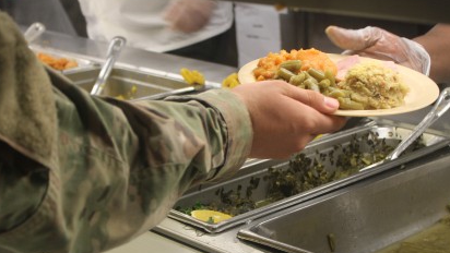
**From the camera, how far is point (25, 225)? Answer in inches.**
42.0 in

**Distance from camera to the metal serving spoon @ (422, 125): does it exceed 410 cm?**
no

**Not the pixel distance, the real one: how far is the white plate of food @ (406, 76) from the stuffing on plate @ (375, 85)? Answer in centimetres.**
12.0 cm

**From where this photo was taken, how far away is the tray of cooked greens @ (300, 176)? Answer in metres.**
1.730 m

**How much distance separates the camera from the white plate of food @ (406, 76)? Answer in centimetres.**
158.2 cm

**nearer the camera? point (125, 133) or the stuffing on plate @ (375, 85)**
point (125, 133)

